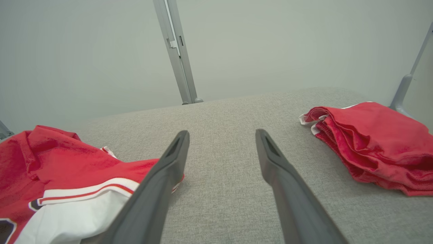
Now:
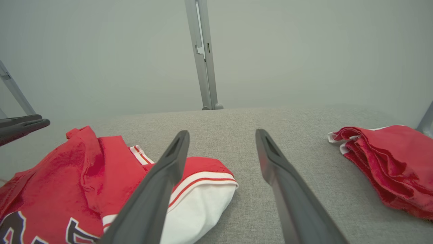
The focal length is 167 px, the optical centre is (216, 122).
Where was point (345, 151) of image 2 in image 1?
[316, 131]
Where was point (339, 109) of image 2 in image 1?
[312, 93]
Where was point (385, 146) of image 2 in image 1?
[351, 122]
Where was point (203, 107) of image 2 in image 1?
[182, 103]
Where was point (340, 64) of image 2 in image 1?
[312, 49]
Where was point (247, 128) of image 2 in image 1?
[222, 119]
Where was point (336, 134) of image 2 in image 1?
[306, 115]
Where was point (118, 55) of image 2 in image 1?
[86, 55]
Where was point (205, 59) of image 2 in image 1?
[179, 53]
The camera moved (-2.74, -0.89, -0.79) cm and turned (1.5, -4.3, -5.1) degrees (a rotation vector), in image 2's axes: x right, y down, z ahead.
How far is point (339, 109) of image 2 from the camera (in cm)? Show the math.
Match in image 1: (312, 93)
Lens distortion: small
Without the rotation = (312, 93) rotated by (-1.5, 4.3, 5.1) degrees = (331, 106)
Disparity in x = 331 - 339 = -8 px, too small to triangulate
Estimated depth ~ 39.9 cm
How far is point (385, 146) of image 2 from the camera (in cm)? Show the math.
Match in image 1: (351, 122)
Lens distortion: too large to triangulate
Estimated depth ~ 19.3 cm
